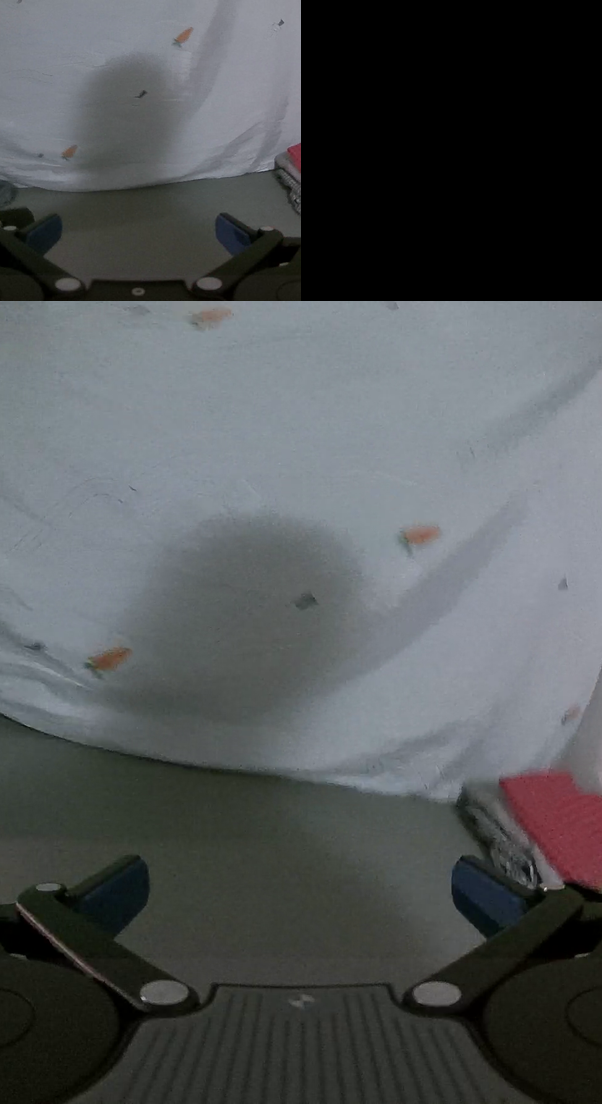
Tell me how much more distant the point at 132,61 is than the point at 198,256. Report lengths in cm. Approx. 18.6 cm
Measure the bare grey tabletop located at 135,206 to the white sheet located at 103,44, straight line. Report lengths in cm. Approx. 49.2 cm
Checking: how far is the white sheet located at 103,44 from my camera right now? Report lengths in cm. Approx. 65.4 cm
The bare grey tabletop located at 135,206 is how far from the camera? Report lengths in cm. Approx. 70.0 cm
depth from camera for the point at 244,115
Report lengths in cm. Approx. 65.4 cm
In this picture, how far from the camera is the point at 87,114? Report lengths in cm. Approx. 71.1 cm
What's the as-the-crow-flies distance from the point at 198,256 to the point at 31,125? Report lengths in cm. Approx. 66.5 cm
